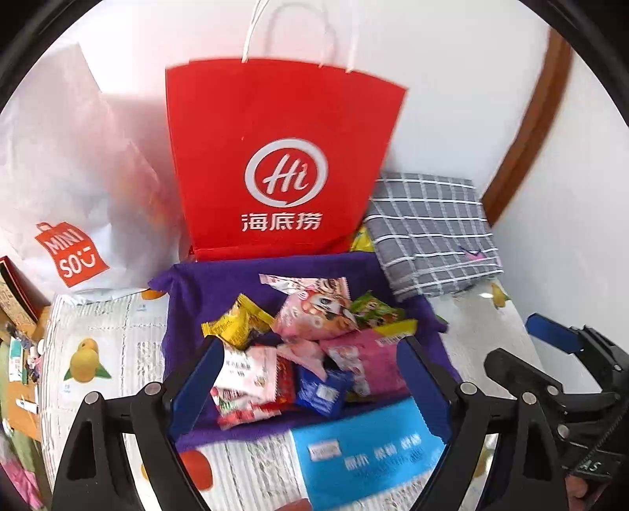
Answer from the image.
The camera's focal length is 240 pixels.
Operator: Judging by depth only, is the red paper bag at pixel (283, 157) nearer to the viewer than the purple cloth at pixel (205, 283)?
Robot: yes
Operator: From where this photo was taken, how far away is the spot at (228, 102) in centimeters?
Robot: 15.7 centimetres
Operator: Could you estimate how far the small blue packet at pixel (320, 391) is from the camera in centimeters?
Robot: 22.1 centimetres
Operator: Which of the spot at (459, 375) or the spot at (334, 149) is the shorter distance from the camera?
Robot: the spot at (334, 149)
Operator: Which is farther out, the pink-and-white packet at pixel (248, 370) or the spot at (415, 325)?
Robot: the spot at (415, 325)
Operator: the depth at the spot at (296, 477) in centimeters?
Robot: 18.5 centimetres
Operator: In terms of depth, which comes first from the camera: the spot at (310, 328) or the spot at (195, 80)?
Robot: the spot at (195, 80)
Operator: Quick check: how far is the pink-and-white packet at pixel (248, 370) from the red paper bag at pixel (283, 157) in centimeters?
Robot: 20.6 centimetres
